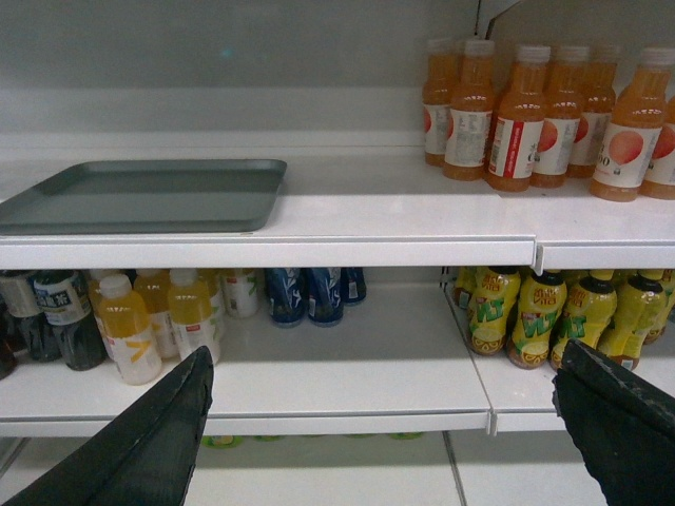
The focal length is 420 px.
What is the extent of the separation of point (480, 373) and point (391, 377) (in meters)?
0.152

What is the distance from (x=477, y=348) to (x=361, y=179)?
1.181ft

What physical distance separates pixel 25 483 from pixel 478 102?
1.066 metres

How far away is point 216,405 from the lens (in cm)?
65.1

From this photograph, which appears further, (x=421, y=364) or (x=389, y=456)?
(x=389, y=456)

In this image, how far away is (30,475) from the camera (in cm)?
82.6

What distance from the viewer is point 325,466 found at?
0.845 metres

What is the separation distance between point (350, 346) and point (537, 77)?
520 millimetres

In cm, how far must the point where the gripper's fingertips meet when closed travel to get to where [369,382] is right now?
62.3

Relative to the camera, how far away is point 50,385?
2.255ft

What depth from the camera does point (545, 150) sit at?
62.3 centimetres

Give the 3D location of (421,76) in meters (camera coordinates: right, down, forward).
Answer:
(0.132, -0.320, 0.727)

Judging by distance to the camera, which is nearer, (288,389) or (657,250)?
(657,250)

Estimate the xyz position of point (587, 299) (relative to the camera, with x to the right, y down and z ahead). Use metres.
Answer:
(0.367, 0.059, 0.632)

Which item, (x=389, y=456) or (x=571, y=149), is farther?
(x=389, y=456)

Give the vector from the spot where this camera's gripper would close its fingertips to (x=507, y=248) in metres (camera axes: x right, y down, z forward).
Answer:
(0.182, -0.038, 0.393)

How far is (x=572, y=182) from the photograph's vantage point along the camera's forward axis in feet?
2.209

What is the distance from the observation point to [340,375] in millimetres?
709

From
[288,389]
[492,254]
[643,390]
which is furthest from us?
[288,389]

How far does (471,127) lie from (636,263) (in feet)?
0.936

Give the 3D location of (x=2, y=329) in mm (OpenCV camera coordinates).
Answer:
(-561, 113, 687)

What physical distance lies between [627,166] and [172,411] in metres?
0.679

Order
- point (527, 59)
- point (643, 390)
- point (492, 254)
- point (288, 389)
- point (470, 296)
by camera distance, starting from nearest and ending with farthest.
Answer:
point (643, 390), point (492, 254), point (527, 59), point (288, 389), point (470, 296)

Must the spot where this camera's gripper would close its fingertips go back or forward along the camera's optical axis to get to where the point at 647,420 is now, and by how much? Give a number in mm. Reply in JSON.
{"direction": "back", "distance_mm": 27}

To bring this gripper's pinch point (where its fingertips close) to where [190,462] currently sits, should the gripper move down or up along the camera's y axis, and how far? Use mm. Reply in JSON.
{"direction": "down", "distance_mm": 19}

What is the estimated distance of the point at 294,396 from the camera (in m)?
0.669

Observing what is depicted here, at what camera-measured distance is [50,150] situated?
30.60 inches
